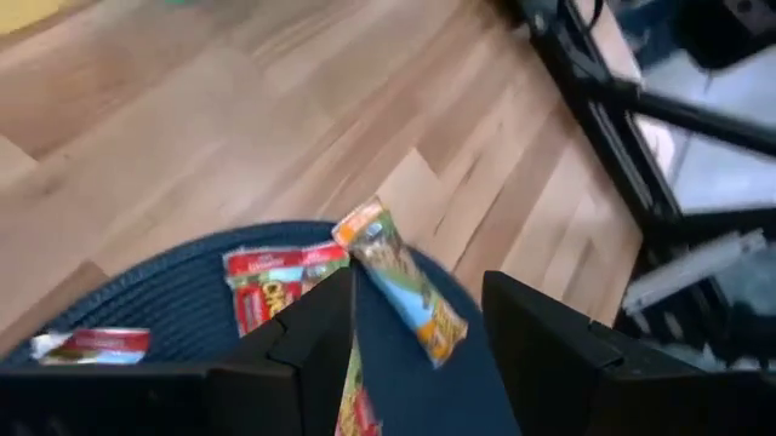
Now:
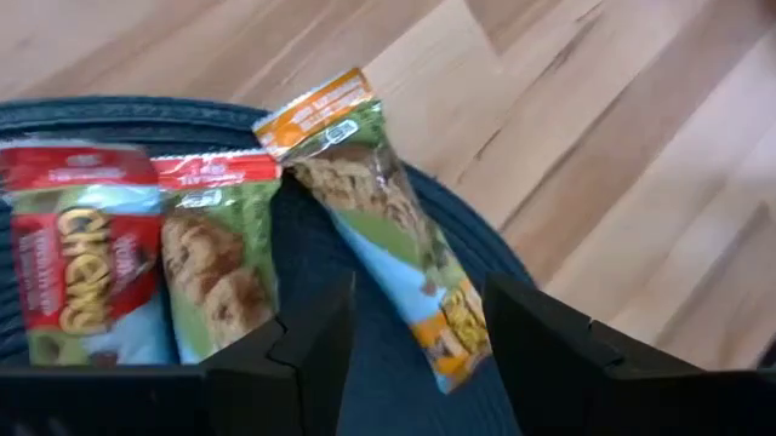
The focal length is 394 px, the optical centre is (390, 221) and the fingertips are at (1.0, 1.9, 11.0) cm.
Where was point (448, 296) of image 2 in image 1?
[435, 309]
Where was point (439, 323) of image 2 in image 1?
[433, 326]
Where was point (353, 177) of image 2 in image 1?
[383, 251]
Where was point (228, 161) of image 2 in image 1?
[324, 250]
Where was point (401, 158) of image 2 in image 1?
[402, 239]
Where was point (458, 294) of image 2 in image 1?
[440, 309]
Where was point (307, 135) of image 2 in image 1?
[357, 232]
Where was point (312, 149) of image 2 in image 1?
[361, 240]
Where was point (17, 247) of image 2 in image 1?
[242, 304]
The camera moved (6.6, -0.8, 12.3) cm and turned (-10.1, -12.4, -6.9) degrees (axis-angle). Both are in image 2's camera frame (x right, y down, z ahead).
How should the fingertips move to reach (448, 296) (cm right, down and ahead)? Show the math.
In image 1: (435, 309)
Lens distortion: small
Corrected for the turn = (435, 309) rotated by (10.1, 12.4, 6.9) degrees = (516, 250)
Disparity in x = 516 - 448 = 68 px
Pixels from centre = 516 - 390 = 126 px
Depth = (focal length · move right - pixels from centre · move ahead) / disparity = (394 · 6.6 - 126 · 12.3) / 68 = (2600.4 - 1549.8) / 68 = 1050.6 / 68 = 15.4 cm
Right of the camera = (x - centre x) · depth / focal length = (448 - 390) · 15.4 / 394 = 2.3 cm
Down from the camera = (y - centre y) · depth / focal length = (296 - 221) · 15.4 / 394 = 2.9 cm
From the fingertips = (right, down, depth) - fingertips = (2.3, 2.9, 15.4) - (1.0, 1.9, 11.0) = (1.3, 1.0, 4.4) cm
Would the fingertips close on that exact spot? no
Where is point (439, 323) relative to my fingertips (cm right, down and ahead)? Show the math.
In image 1: (433, 326)
Lens distortion: small
Corrected for the turn = (433, 326) rotated by (10.1, 12.4, 6.9) degrees = (511, 267)
Disparity in x = 511 - 439 = 72 px
Pixels from centre = 511 - 390 = 121 px
Depth = (focal length · move right - pixels from centre · move ahead) / disparity = (394 · 6.6 - 121 · 12.3) / 72 = (2600.4 - 1488.3) / 72 = 1112.1 / 72 = 15.4 cm
Right of the camera = (x - centre x) · depth / focal length = (439 - 390) · 15.4 / 394 = 1.9 cm
Down from the camera = (y - centre y) · depth / focal length = (323 - 221) · 15.4 / 394 = 4.0 cm
From the fingertips = (right, down, depth) - fingertips = (1.9, 4.0, 15.4) - (1.0, 1.9, 11.0) = (0.9, 2.1, 4.4) cm
Would the fingertips close on that exact spot? no
